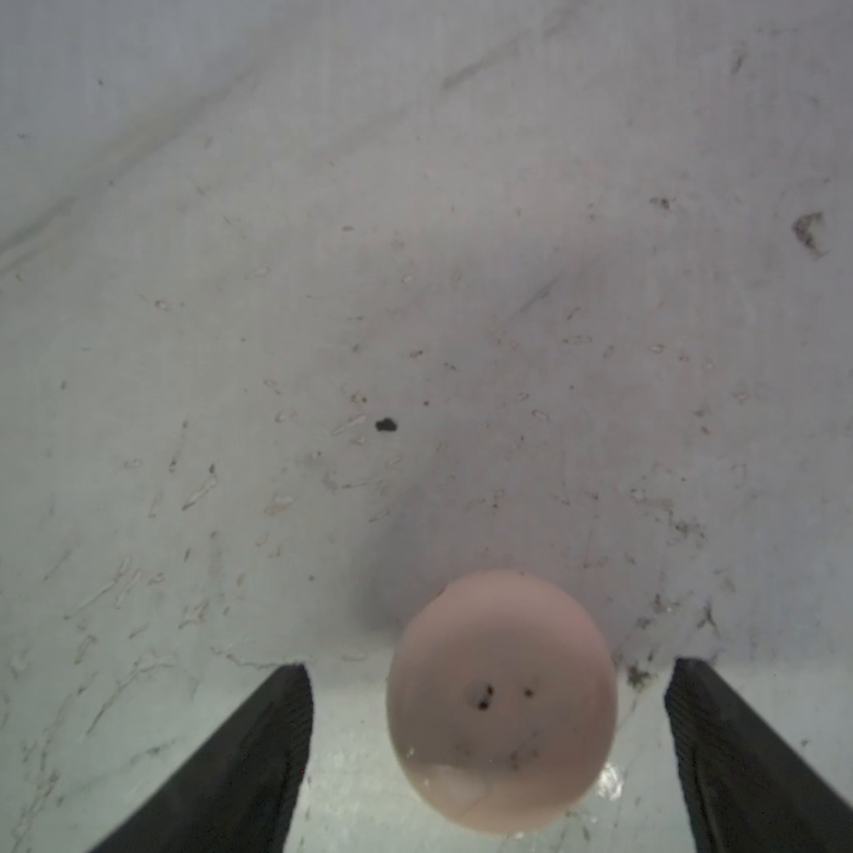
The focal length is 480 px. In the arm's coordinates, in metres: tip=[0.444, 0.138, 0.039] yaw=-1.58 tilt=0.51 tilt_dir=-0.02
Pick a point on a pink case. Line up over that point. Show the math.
Pink case: at (502, 702)
Going straight down, the gripper lands at: (488, 690)
Offset right in the picture ≈ 0.003 m
Offset up in the picture ≈ 0.002 m
Picture right, in the arm's axes = (cos(yaw), sin(yaw)) = (cos(-1.58), sin(-1.58)) = (-0.009, -1.000)
Picture up, in the arm's axes = (-sin(yaw), cos(yaw)) = (1.000, -0.009)
Move = offset right × picture right + offset up × picture up = 0.003 × (-0.009, -1.000) + 0.002 × (1.000, -0.009) = (0.002, -0.003) m
Goal = tip + move = (0.444, 0.138) + (0.002, -0.003) = (0.446, 0.135) m
Length of the move = √(0.002² + (-0.003)²) = 0.004 m
Lined up before moving (within 0.02 m)? 0.004 < 0.02, so yes
